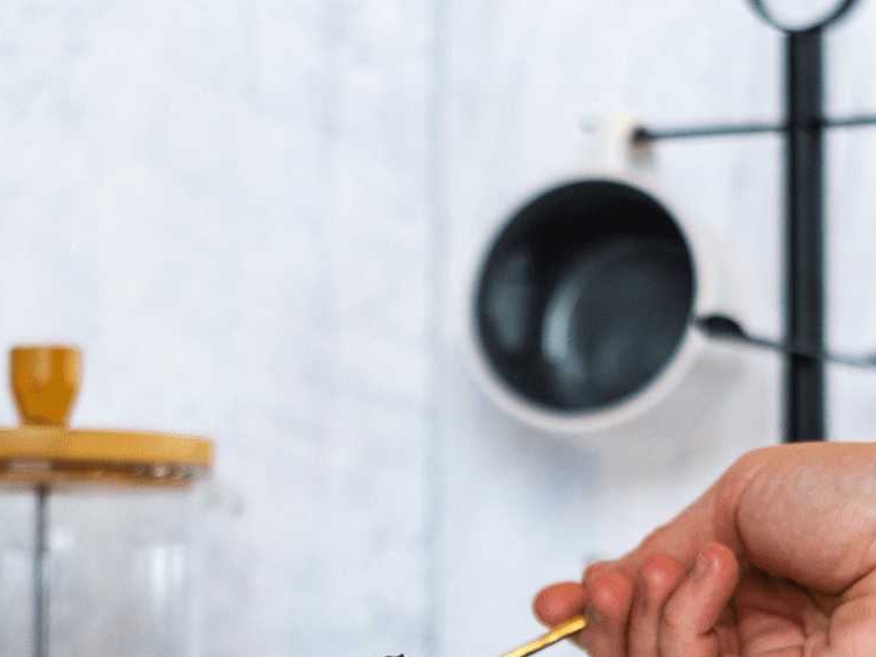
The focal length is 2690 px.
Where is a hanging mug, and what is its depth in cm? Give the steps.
Location: (593, 302)
Edge pixels: (482, 386), (696, 232)
Span in pixels = √((696 − 482)² + (386 − 232)²) = 264 px
Actual span ≈ 9.4 cm
Depth = focal length × actual span ÷ span in pixels = 2690 × 9.4 ÷ 264 = 95.8 cm
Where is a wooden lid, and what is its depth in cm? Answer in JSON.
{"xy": [40, 438], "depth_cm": 82.8}
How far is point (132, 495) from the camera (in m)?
0.856
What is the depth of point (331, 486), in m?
1.002
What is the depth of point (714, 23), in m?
0.999
